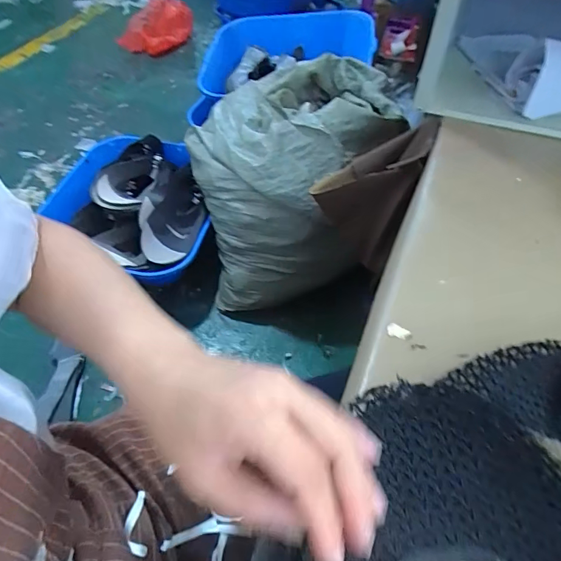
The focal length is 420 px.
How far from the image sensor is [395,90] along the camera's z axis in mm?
1648

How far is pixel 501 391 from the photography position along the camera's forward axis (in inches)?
11.92

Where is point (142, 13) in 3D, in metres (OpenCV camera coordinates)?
(-0.619, -1.197, 1.911)

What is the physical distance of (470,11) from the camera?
616 millimetres

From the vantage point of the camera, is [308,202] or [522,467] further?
[308,202]

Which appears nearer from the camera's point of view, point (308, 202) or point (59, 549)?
point (59, 549)

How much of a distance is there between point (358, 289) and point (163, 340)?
2.908 feet

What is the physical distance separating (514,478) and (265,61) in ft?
4.775

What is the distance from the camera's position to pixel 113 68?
185.5cm

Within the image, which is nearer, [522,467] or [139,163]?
[522,467]

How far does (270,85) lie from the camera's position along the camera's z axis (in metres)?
1.192

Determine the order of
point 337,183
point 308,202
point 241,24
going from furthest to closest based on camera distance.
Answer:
point 241,24
point 308,202
point 337,183

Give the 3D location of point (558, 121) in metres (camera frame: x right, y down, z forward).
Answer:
(0.361, -0.206, 0.556)

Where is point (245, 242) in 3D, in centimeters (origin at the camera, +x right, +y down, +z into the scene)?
(-9.2, -9.9, 111.0)

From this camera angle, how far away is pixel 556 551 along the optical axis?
242mm

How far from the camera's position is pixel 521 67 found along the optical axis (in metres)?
0.552

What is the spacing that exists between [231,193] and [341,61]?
1.497 ft

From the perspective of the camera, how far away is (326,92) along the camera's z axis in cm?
115.9

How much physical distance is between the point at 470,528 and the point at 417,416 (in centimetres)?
7.2

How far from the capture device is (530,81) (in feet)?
1.798

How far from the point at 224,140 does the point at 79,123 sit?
93.6 centimetres

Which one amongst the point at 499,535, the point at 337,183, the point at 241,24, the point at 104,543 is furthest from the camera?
the point at 241,24

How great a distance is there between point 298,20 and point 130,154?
2.327 ft
